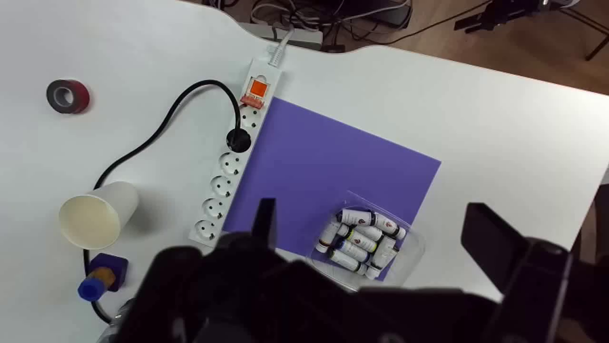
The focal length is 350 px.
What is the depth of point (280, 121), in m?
0.589
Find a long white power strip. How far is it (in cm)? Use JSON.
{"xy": [219, 193], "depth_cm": 58.9}
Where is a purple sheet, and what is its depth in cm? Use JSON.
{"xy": [318, 158], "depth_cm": 61.0}
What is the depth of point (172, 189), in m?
0.611
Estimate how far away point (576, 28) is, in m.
1.307
